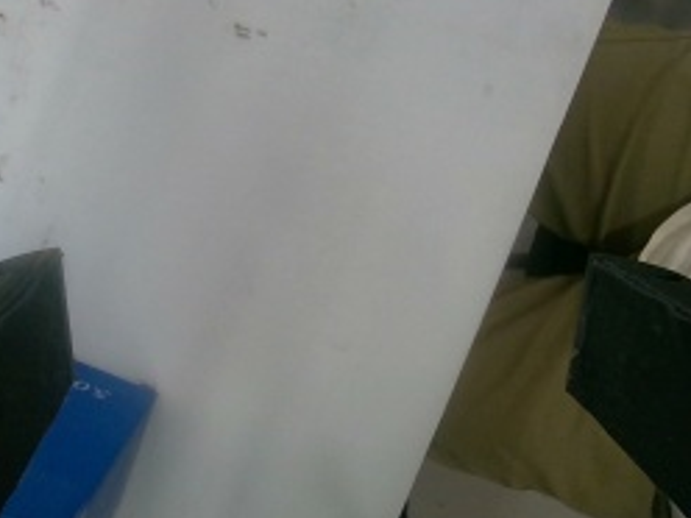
Q1. In three-dimensional space, how far apart are the surface at (185, 51) and the surface at (463, 463)? [inches]
A1. 14.0 inches.

Q2. How far away does the surface at (185, 51) sit from the point where this was shot? [inches]
A2. 11.4 inches.

Q3. Is the surface at (452, 15) less than 5.3 inches away from where the picture was taken?
A3. No.

Q4. Q: distance between the surface at (149, 257) and the surface at (452, 15)? [inches]
A4. 7.6 inches.

Q5. Is it the surface at (488, 380) or the surface at (107, 96) that's farther from the camera?
A5. The surface at (488, 380).

Q6. How far into the scene is the surface at (463, 463), counting from the camera? [inches]
A6. 18.6 inches.

